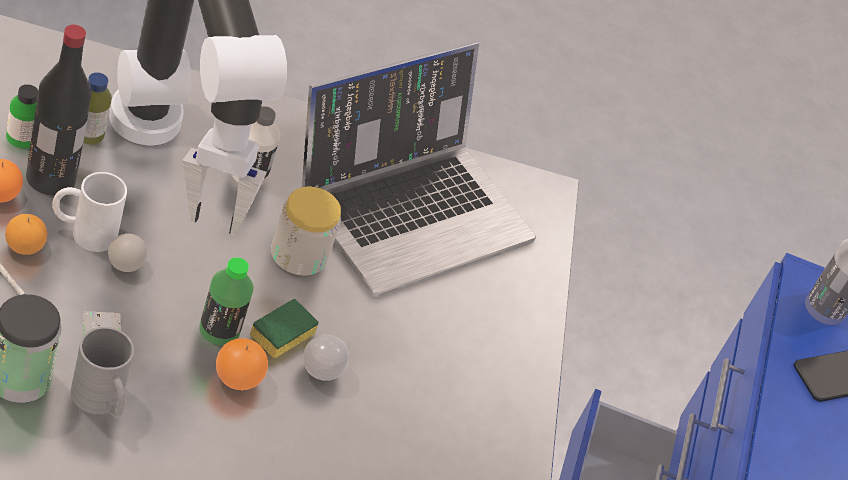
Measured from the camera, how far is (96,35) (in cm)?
396.7

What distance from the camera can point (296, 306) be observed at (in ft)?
8.804

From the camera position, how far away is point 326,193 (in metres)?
2.733

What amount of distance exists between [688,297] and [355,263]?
130.8 centimetres

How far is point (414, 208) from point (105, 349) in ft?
2.030

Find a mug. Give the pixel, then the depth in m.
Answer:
[102,371], 2.427 m

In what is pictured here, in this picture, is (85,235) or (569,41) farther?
(569,41)

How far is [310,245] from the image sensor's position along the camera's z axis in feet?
8.883

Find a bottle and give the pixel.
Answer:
(98,109)

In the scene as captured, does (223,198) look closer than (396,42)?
Yes

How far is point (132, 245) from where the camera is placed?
264.3 cm

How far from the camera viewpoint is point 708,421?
2991mm

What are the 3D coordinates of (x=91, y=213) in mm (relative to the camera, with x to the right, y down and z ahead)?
(-483, -38, 2631)

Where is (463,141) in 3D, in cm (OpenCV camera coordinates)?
(6.6, -16.4, 302.3)

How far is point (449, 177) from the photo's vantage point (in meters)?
2.975

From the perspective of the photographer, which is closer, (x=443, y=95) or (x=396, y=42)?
(x=443, y=95)

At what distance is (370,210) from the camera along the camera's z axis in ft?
9.443

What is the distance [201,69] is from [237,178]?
42.3 cm

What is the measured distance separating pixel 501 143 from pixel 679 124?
0.481 metres
